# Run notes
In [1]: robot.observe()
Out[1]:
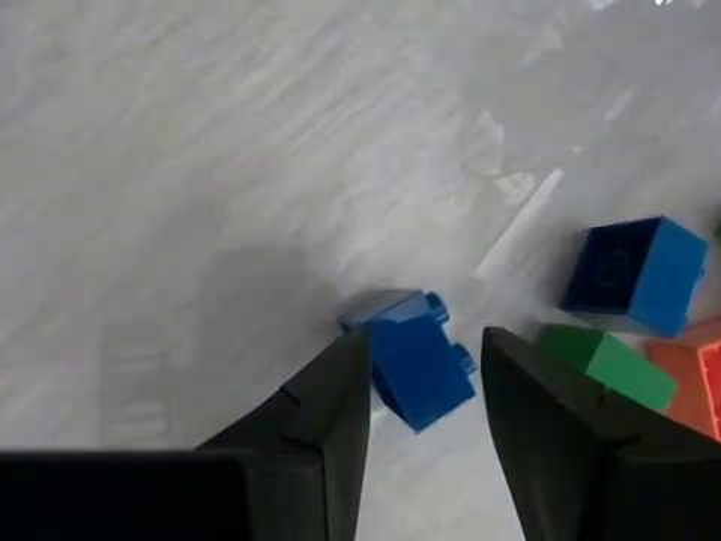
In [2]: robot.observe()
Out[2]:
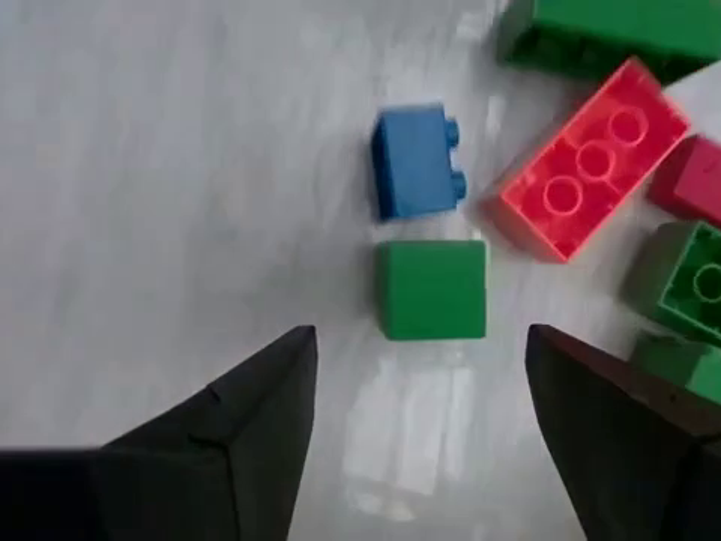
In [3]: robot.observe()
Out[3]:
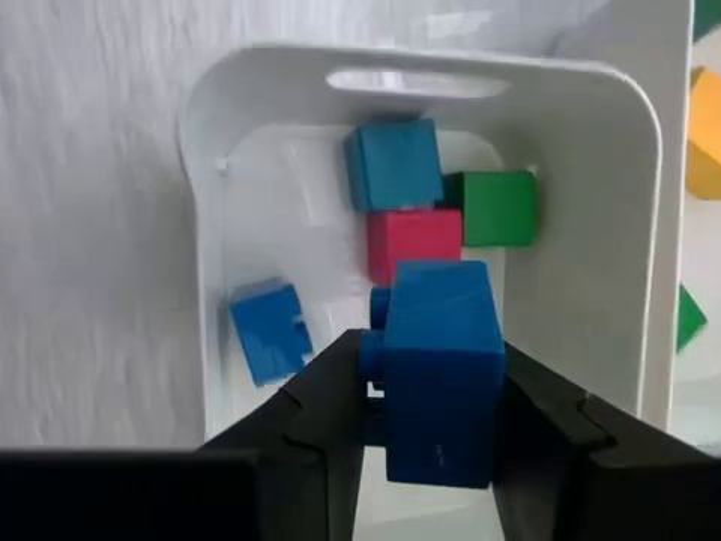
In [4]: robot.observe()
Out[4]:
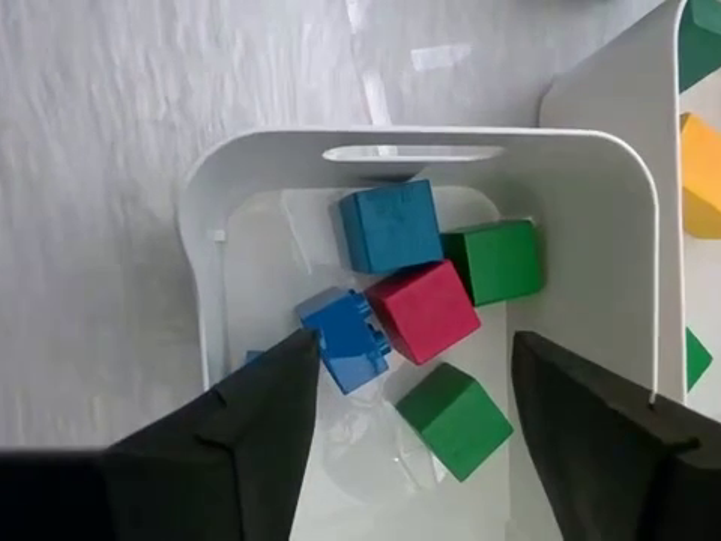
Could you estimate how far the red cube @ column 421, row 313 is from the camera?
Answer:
18.1 centimeters
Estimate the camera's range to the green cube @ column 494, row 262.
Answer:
18.9 centimeters
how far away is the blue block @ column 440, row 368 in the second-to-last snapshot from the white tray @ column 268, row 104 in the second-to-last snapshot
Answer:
11.8 centimeters
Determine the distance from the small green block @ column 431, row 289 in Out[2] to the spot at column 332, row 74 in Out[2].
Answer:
8.6 centimeters
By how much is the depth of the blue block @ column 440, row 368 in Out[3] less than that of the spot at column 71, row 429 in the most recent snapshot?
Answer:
10.8 centimeters
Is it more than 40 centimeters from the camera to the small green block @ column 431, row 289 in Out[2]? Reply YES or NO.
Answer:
NO
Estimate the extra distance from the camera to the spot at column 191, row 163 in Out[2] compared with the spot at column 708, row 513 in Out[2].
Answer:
11.5 centimeters
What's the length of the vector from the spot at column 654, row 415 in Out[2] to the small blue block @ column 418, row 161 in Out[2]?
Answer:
9.7 centimeters
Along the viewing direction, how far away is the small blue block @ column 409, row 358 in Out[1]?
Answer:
12.4 centimeters
